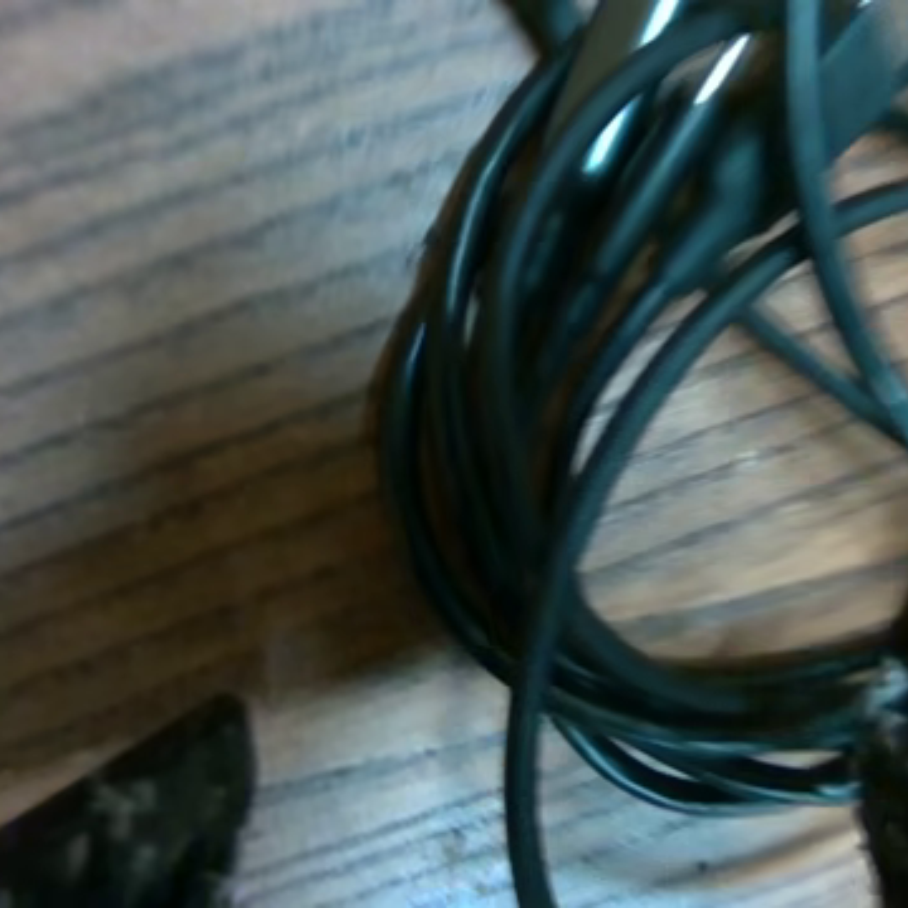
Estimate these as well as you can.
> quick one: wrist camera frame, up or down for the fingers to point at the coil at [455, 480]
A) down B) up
B) up
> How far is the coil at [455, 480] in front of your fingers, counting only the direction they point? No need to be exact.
0.02 m
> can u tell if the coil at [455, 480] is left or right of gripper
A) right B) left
B) left
